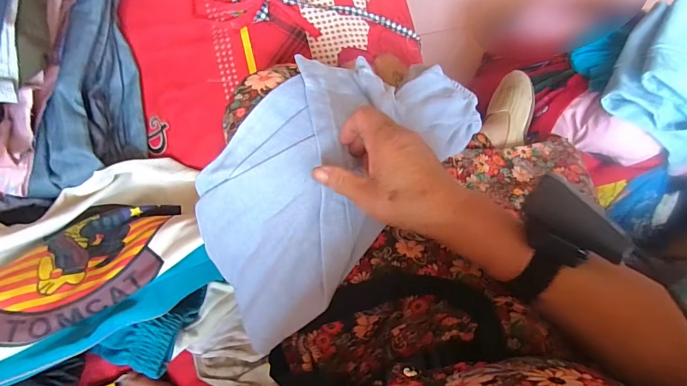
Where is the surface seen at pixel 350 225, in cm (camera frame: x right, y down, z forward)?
(0.7, 3.1, 37.8)

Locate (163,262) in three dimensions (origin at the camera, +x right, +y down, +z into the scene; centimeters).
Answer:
(-19.3, 7.4, 41.7)

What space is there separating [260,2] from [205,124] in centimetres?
19.4

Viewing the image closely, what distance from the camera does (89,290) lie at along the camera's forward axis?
1.308 feet

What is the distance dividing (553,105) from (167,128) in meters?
0.660

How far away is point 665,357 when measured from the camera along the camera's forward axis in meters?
0.238

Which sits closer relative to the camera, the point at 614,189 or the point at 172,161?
the point at 172,161

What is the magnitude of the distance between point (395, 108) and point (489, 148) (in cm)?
20.9

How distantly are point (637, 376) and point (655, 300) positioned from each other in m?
0.053

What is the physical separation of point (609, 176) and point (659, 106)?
0.192 metres

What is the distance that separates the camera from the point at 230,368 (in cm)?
49.4

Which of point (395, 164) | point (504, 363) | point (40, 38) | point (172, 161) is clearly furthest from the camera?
point (172, 161)

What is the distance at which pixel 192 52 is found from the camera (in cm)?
53.6

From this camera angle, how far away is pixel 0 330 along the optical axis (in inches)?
14.98

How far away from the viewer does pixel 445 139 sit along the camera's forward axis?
0.473m

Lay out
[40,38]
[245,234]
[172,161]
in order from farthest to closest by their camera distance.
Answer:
[172,161]
[40,38]
[245,234]

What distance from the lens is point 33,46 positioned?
416 millimetres

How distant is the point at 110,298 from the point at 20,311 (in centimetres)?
7.8

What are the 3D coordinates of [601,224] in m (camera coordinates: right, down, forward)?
(0.168, 0.020, 0.252)

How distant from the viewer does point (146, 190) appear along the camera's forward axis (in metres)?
0.513

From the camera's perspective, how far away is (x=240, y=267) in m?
0.395

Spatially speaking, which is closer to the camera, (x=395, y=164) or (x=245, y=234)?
(x=395, y=164)

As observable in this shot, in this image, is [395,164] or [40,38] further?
[40,38]
